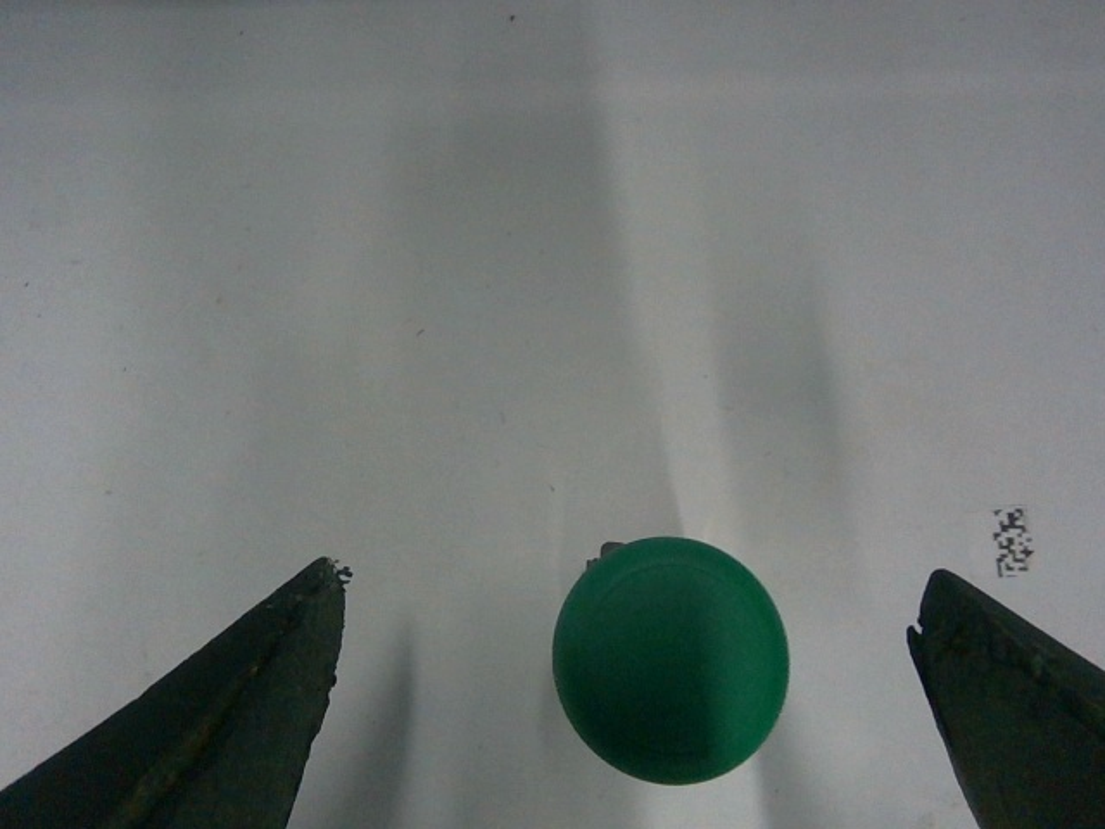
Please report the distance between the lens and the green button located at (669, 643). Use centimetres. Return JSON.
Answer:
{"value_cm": 10.9}
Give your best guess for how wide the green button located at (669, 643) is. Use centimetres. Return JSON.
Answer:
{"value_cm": 3.7}
